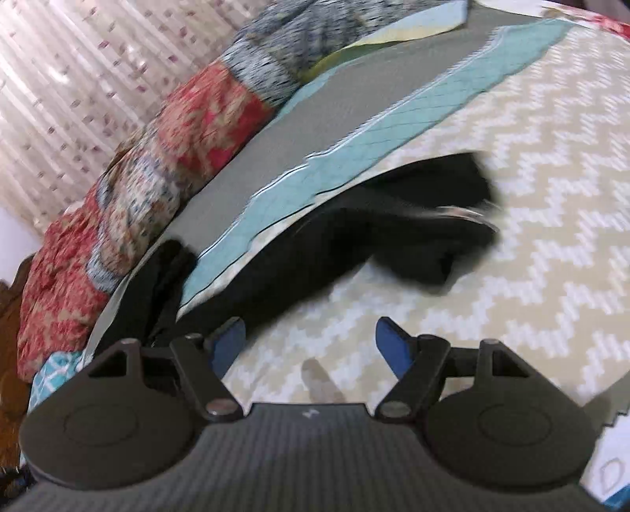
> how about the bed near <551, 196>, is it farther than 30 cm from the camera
no
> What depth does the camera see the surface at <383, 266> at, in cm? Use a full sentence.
Seen from the camera, the surface at <383, 266> lies at a depth of 20.0 cm.
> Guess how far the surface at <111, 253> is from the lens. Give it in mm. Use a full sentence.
The z-distance from the camera to the surface at <111, 253> is 647 mm.
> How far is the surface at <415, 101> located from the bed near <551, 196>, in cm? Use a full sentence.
distance from the surface at <415, 101> to the bed near <551, 196> is roughly 20.3 cm
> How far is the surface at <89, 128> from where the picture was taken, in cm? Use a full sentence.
From the viewpoint of this photo, the surface at <89, 128> is 92.3 cm away.
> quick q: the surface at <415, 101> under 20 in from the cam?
yes
